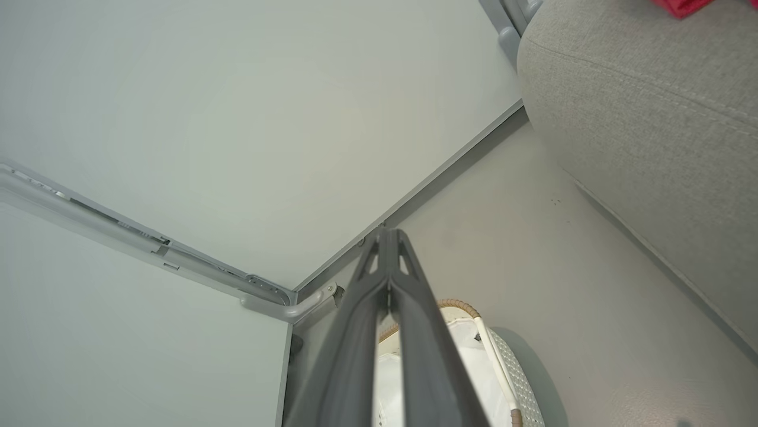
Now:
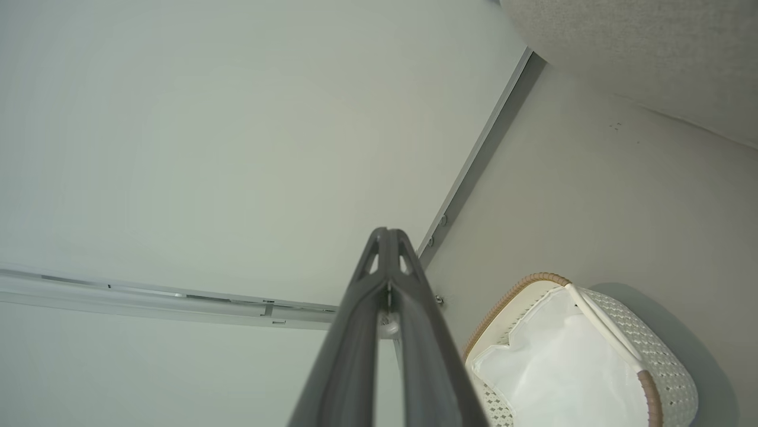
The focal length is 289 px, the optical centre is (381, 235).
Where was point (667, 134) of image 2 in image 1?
[590, 224]
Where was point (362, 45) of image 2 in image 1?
[377, 25]
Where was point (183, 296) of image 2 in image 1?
[67, 199]
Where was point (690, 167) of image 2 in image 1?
[598, 257]
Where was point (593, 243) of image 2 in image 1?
[503, 291]
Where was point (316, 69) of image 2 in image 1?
[323, 23]
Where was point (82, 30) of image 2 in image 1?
out of view
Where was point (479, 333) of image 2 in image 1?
[383, 339]
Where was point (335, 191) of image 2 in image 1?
[291, 154]
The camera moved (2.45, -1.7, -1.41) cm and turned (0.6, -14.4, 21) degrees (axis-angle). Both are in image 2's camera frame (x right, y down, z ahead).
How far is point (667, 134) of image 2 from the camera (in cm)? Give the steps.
Same point in image 1: (590, 224)
Lens distortion: too large to triangulate
Depth by eye ≈ 42.2 cm
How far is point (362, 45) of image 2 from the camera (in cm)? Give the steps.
Same point in image 1: (377, 25)
Lens distortion: small
Without the rotation = (377, 25) rotated by (-0.6, 14.4, -21) degrees = (374, 33)
Disparity in x = 374 - 362 = 12 px
Pixels from centre = 374 - 381 = -7 px
Depth = (focal length * move right - pixels from centre * move ahead) / disparity = (289 * 2.45 - (-7) * (-1.41)) / 12 = (708.05 - 9.87) / 12 = 698.18 / 12 = 58.2 cm
